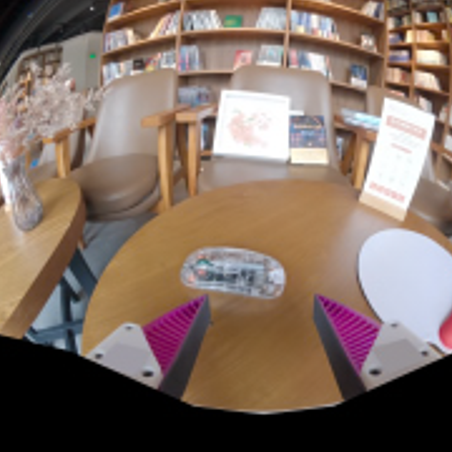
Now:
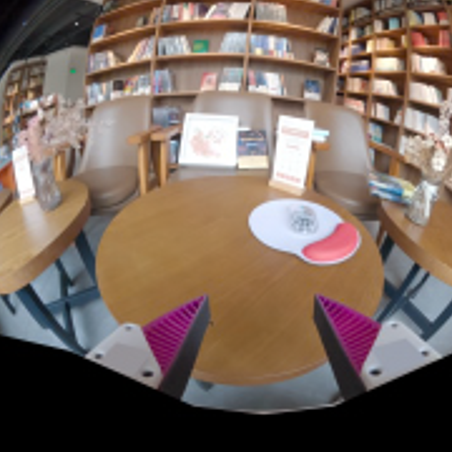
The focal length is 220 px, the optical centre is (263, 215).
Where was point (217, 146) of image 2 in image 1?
[263, 133]
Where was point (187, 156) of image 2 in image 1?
[223, 144]
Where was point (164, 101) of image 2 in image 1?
[192, 80]
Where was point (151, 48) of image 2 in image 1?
[176, 23]
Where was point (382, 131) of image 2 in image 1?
hidden
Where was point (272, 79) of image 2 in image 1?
[316, 60]
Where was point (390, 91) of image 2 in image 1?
[433, 85]
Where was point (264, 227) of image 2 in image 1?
[384, 292]
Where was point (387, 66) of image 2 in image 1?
[430, 59]
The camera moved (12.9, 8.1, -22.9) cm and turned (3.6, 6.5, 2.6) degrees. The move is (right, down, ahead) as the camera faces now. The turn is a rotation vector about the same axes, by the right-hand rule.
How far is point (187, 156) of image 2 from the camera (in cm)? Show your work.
Match in image 1: (223, 144)
Lens distortion: too large to triangulate
Depth: about 105.1 cm
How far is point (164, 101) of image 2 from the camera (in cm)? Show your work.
Match in image 1: (192, 80)
Lens distortion: too large to triangulate
Depth: about 195.0 cm
